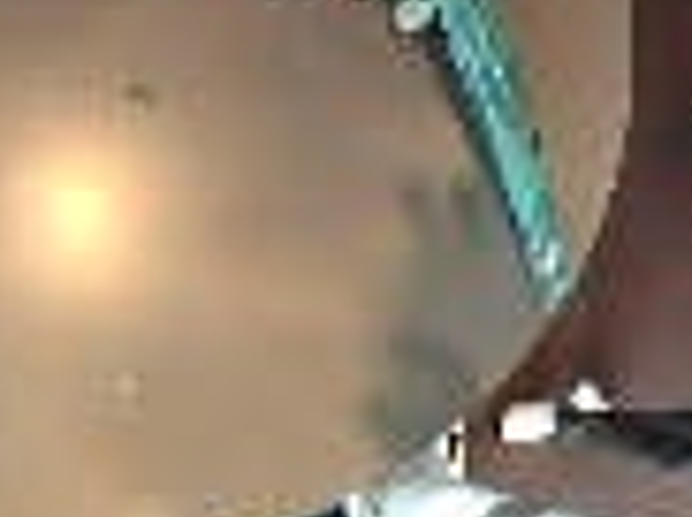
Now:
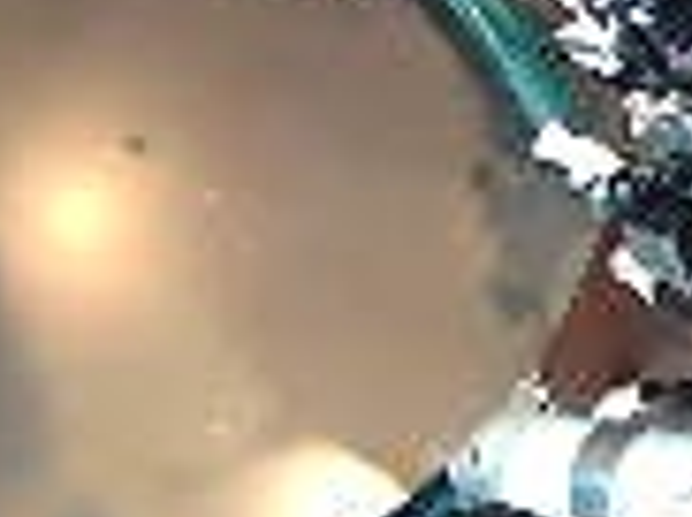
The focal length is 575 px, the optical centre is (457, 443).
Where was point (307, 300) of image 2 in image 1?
[249, 294]
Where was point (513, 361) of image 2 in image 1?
[429, 421]
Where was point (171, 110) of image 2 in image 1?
[181, 80]
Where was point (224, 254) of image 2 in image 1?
[185, 225]
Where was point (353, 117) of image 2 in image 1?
[342, 145]
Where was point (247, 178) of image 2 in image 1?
[228, 165]
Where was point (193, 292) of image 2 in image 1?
[145, 250]
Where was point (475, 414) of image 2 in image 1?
[384, 459]
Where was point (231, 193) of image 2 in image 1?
[210, 173]
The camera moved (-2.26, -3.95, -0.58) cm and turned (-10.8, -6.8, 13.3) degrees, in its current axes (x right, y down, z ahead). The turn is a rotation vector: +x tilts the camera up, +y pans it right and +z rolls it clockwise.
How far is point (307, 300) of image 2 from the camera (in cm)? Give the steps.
Match in image 1: (249, 294)
Lens distortion: too large to triangulate
Estimated depth ≈ 33.2 cm
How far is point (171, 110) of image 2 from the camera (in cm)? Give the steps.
Match in image 1: (181, 80)
Lens distortion: too large to triangulate
Estimated depth ≈ 25.8 cm
